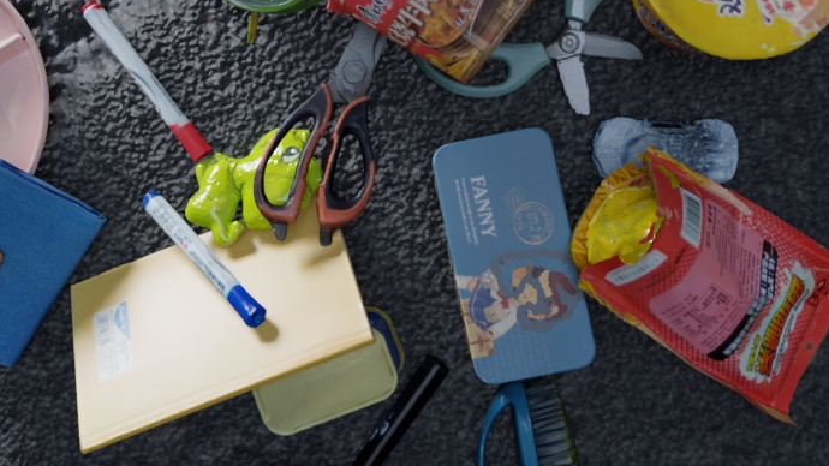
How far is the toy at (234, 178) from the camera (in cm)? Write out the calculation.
Opposite edges: (184, 215), (320, 165)
Actual size: about 10.6 cm
Size in the image = sqrt((320 - 184)^2 + (215 - 165)^2) = 145 px
Focal length: about 1100 px
Distance from the camera = focal length * actual size / size in the image = 1100 * 10.6 / 145 = 80.4 cm
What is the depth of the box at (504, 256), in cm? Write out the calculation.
Opposite edges: (489, 135), (541, 376)
Actual size: about 17.4 cm
Size in the image = sqrt((541 - 489)^2 + (376 - 135)^2) = 247 px
Distance from the camera = focal length * actual size / size in the image = 1100 * 17.4 / 247 = 77.5 cm
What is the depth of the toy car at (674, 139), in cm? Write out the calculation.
Opposite edges: (592, 144), (739, 152)
Actual size: about 10.6 cm
Size in the image = sqrt((739 - 592)^2 + (152 - 144)^2) = 147 px
Distance from the camera = focal length * actual size / size in the image = 1100 * 10.6 / 147 = 79.3 cm
